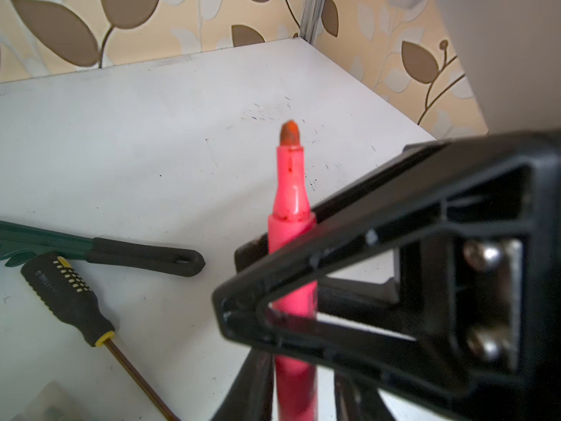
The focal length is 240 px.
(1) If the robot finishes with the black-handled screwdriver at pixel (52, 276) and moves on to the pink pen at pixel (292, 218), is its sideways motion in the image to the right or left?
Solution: right
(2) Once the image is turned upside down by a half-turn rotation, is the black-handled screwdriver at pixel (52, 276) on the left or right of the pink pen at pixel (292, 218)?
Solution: right
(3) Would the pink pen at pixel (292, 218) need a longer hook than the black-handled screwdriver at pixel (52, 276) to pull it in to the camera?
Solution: no
